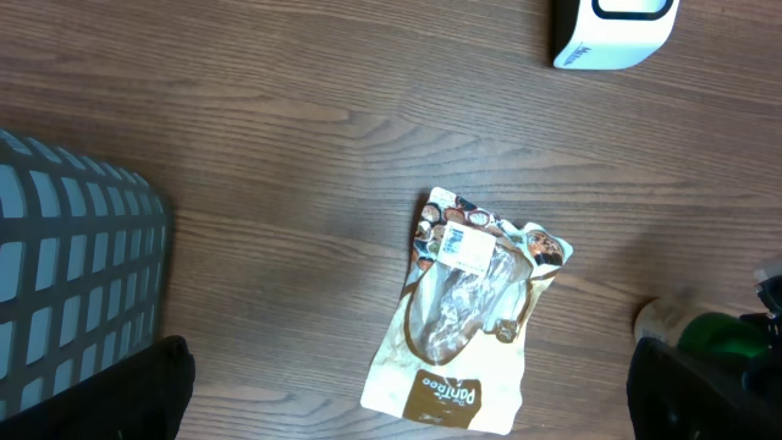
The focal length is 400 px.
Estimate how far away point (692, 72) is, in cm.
41.2
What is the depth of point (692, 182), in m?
0.417
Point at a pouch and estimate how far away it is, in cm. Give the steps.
Position in the image: (471, 300)
Edges: (400, 297), (524, 339)
Span in pixels = sqrt((524 - 400)^2 + (339 - 297)^2) = 131 px
Actual span ≈ 13.2 cm
Depth = focal length * actual span / span in pixels = 400 * 13.2 / 131 = 40.3 cm
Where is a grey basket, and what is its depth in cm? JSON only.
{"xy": [73, 293], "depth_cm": 22.0}
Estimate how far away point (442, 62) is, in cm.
39.1
